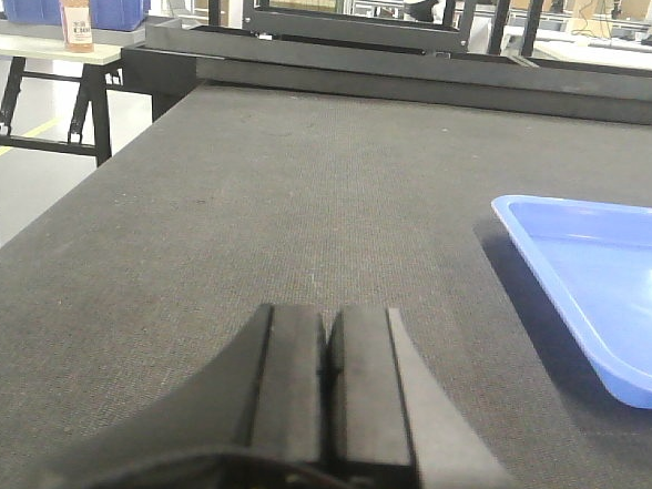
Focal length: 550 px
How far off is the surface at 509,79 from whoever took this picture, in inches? 36.8 inches.
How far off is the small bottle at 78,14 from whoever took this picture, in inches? 43.8 inches.
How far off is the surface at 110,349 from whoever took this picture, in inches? 12.2 inches.
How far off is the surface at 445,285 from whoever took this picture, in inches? 16.4 inches.
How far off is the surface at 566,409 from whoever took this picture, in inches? 12.0 inches.
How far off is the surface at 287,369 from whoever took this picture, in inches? 3.5 inches.
